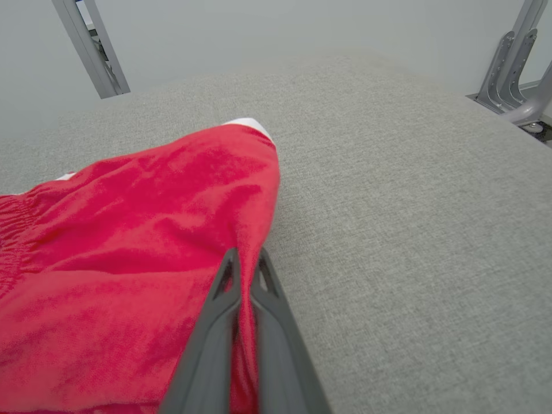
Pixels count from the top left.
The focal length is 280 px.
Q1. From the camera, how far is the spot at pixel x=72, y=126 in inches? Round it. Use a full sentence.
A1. Relative to the camera, the spot at pixel x=72, y=126 sits at a depth of 11 inches.

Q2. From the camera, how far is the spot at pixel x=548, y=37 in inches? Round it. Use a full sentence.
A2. Relative to the camera, the spot at pixel x=548, y=37 sits at a depth of 33 inches.

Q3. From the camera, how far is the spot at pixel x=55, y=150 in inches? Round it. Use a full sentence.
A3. Relative to the camera, the spot at pixel x=55, y=150 sits at a depth of 9 inches.

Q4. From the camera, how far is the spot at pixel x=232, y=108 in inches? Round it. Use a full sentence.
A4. Relative to the camera, the spot at pixel x=232, y=108 sits at a depth of 11 inches.

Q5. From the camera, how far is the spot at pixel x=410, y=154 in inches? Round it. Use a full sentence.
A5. Relative to the camera, the spot at pixel x=410, y=154 sits at a depth of 9 inches.

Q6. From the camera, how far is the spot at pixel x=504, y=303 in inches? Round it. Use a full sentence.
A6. Relative to the camera, the spot at pixel x=504, y=303 sits at a depth of 5 inches.

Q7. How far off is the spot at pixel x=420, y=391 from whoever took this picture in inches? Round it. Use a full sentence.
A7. The camera is separated from the spot at pixel x=420, y=391 by 4 inches.

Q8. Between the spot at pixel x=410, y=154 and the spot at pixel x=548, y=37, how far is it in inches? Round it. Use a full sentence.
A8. The real-world distance between the spot at pixel x=548, y=37 and the spot at pixel x=410, y=154 is approximately 39 inches.

